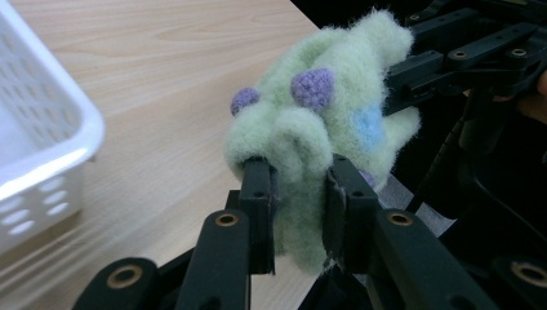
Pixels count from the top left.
Q: Is the surface at (133, 48) more distant from the camera than 45 centimetres? Answer yes or no.
A: No
Q: In this picture, how far from the camera is the surface at (337, 71) in centimetres? Roughly is fine. Write numbers in words.
A: Eleven centimetres
Q: State how much farther from the camera the surface at (234, 184) is than the surface at (97, 218). Measure in centimetres. Roughly is fine. Write numbers in words.
A: Six centimetres
